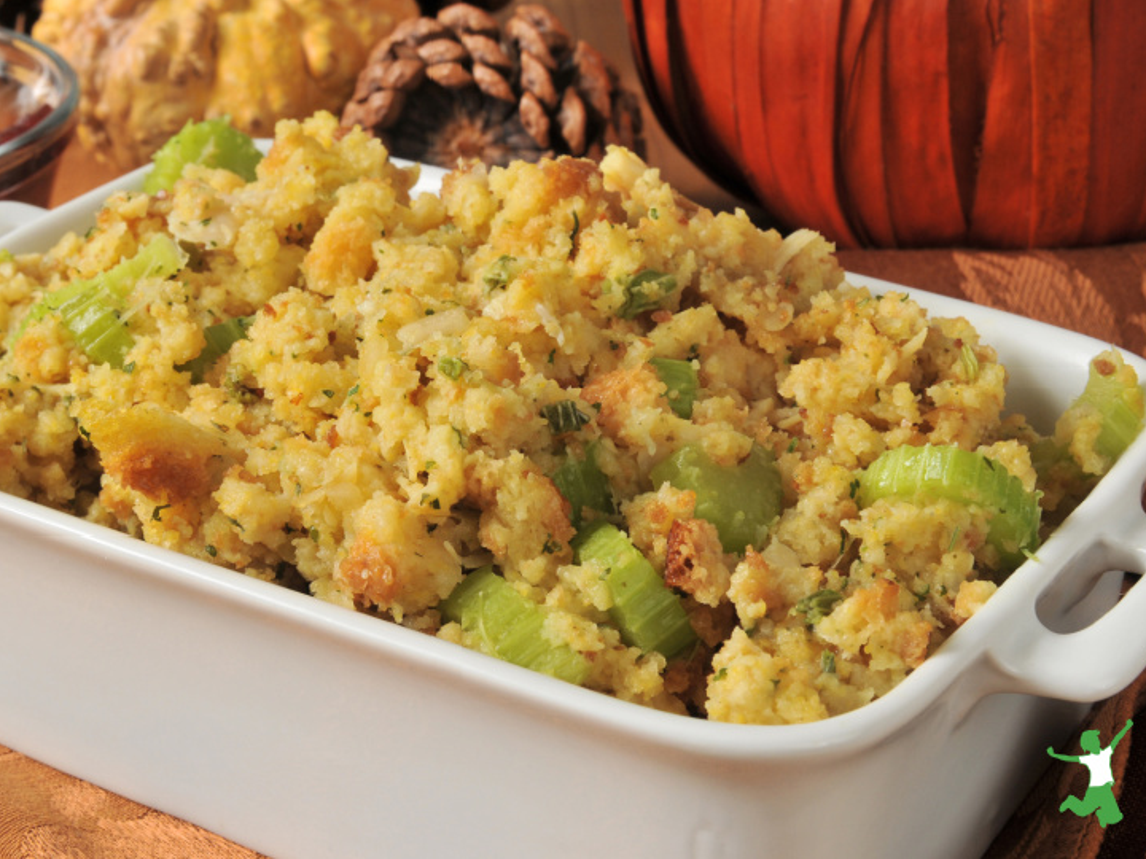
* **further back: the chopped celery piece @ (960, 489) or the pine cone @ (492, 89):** the pine cone
